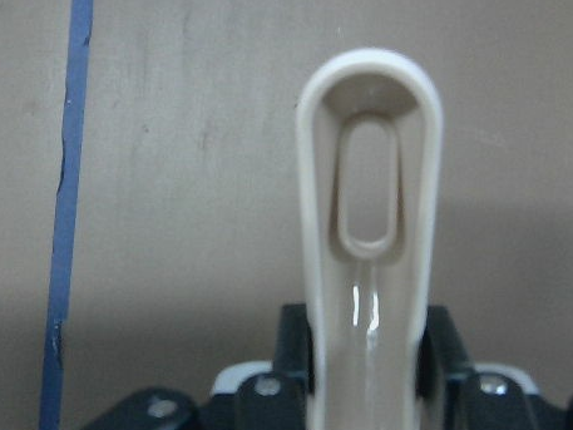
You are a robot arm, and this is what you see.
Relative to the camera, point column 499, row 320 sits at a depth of 23.3 centimeters.
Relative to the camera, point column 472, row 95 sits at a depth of 23.9 centimeters.
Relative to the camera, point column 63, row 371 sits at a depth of 26.4 centimeters.
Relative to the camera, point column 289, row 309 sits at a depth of 14.7 centimeters.
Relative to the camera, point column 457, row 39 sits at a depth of 24.1 centimeters.
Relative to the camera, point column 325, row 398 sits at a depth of 15.9 centimeters.
